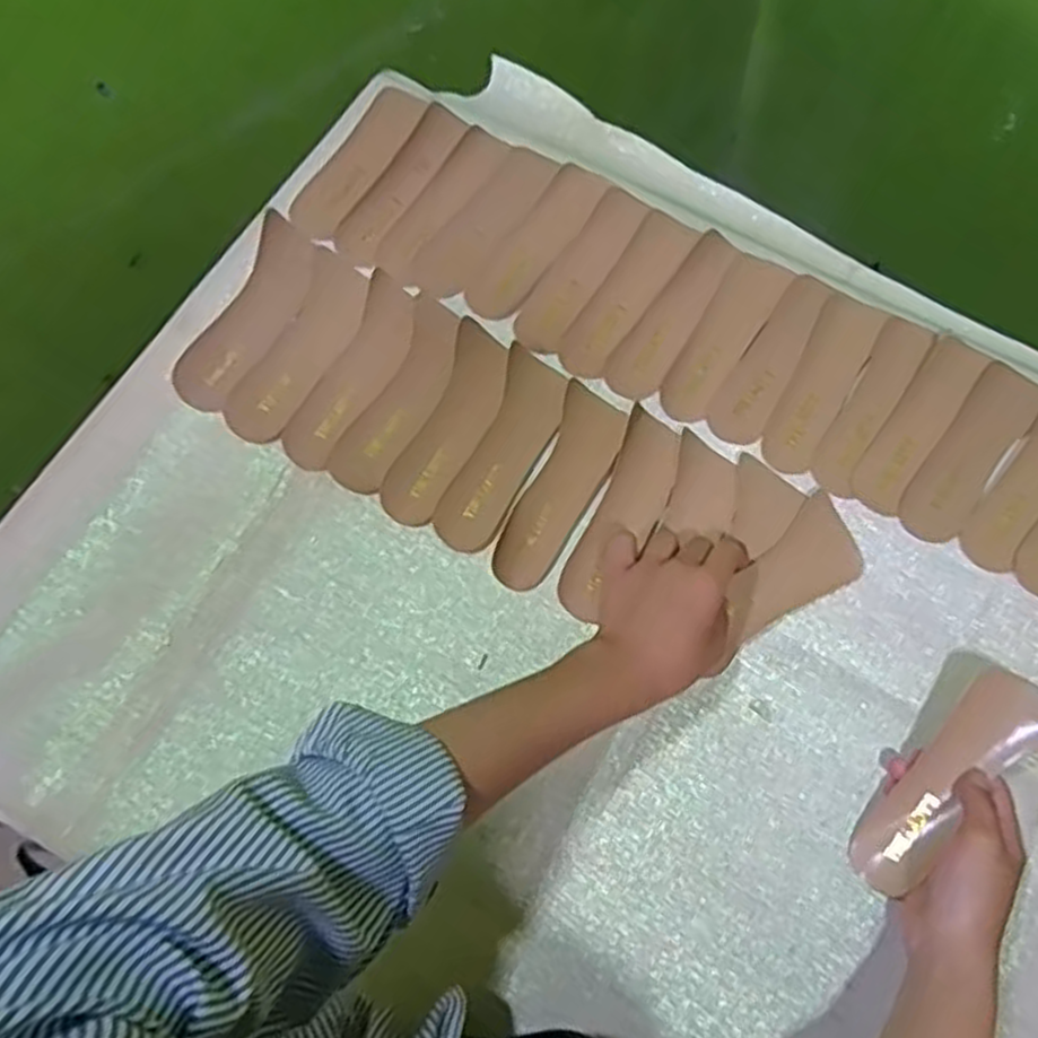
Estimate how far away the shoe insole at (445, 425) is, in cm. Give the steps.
Edge pixels: (492, 337), (401, 523)
Real span ≈ 14.7 cm
Apparent span = √((492 - 401)² + (523 - 337)²) = 207 px
Focal length ≈ 870 px
Distance = focal length · real span / apparent span = 870 · 14.7 / 207 = 61.8 cm
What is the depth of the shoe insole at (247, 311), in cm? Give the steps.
Edge pixels: (300, 231), (192, 408)
Real span ≈ 15.1 cm
Apparent span = √((300 - 192)² + (408 - 231)²) = 207 px
Distance = focal length · real span / apparent span = 870 · 15.1 / 207 = 63.5 cm
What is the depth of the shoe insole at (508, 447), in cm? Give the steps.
Edge pixels: (544, 363), (456, 551)
Real span ≈ 14.5 cm
Apparent span = √((544 - 456)² + (551 - 363)²) = 208 px
Distance = focal length · real span / apparent span = 870 · 14.5 / 208 = 60.6 cm
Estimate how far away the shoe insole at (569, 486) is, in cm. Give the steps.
Edge pixels: (603, 398), (516, 590)
Real span ≈ 14.4 cm
Apparent span = √((603 - 516)² + (590 - 398)²) = 211 px
Distance = focal length · real span / apparent span = 870 · 14.4 / 211 = 59.4 cm
